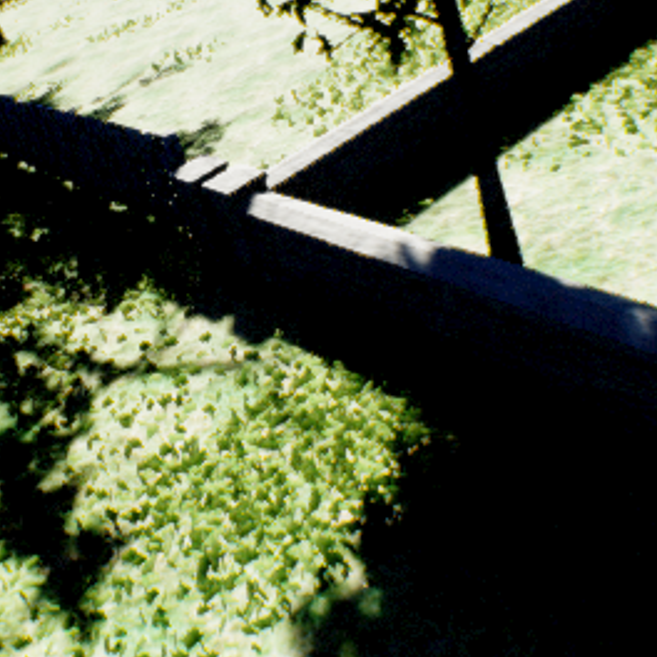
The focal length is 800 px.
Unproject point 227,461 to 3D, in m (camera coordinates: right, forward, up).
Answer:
(-0.72, 5.65, -0.88)

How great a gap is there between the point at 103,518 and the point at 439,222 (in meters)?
3.94

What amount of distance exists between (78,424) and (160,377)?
0.76 meters

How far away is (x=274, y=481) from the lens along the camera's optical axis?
538 cm

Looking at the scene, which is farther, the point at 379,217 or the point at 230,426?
the point at 379,217

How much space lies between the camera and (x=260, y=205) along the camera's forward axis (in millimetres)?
6879

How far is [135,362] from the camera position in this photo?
6928 mm

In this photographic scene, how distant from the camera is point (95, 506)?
5648mm

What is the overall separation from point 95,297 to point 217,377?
223 cm

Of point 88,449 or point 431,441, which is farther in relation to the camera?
point 88,449

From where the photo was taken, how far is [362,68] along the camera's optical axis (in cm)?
1123

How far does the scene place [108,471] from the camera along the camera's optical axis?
19.4 ft

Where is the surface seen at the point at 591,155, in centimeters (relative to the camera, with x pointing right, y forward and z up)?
(239, 782, 166)

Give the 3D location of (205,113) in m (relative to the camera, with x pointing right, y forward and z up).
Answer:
(-1.91, 11.85, 3.32)

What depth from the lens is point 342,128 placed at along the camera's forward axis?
25.4 feet

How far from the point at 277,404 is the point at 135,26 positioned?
16133 millimetres

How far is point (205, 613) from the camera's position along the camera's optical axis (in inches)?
189

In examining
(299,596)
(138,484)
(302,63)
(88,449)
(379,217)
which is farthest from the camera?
(302,63)

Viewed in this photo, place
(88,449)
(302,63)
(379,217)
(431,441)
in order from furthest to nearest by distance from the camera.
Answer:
1. (302,63)
2. (379,217)
3. (88,449)
4. (431,441)

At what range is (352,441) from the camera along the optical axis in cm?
556

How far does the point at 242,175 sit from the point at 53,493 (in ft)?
10.1

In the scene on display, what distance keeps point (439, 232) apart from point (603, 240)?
52.9 inches

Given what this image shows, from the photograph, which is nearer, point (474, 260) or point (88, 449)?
point (474, 260)
